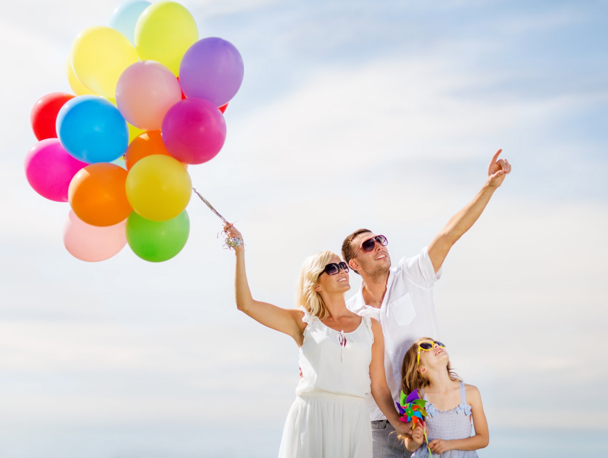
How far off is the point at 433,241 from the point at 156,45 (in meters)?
2.39

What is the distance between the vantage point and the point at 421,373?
4.38 metres

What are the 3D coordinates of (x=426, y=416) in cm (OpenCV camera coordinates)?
(84, 129, 432)

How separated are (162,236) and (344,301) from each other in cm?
134

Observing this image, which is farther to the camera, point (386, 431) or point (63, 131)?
point (386, 431)

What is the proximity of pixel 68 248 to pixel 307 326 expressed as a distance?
66.0 inches

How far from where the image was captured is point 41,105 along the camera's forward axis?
426 centimetres

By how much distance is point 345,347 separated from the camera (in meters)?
4.07

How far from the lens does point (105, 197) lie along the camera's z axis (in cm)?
375

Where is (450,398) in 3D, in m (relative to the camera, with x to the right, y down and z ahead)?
(1.02, 1.18, 4.38)

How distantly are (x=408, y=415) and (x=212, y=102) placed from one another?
2.44 meters

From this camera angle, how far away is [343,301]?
14.4 feet

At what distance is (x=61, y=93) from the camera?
433 cm

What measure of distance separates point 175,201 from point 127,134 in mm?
613

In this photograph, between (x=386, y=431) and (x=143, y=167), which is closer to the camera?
(x=143, y=167)

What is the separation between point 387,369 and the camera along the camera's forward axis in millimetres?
4617

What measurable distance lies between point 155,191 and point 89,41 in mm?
1161

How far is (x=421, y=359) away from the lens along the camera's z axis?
439 cm

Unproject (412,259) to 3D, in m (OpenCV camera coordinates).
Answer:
(0.84, 0.23, 4.82)

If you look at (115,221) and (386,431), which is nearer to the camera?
(115,221)

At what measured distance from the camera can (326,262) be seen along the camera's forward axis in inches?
171
